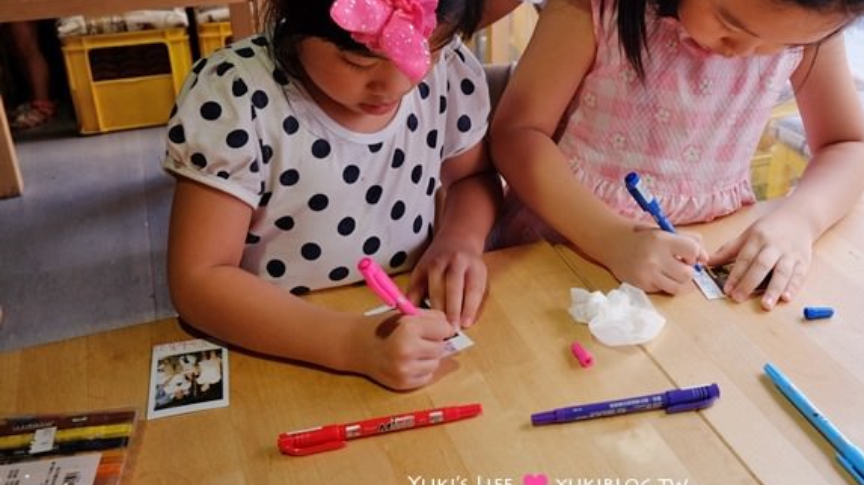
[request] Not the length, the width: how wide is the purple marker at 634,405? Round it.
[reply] about 1 centimetre
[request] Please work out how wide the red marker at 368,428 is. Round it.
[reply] about 1 centimetre
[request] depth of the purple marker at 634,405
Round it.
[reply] about 94 centimetres
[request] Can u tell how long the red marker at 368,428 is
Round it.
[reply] about 14 centimetres
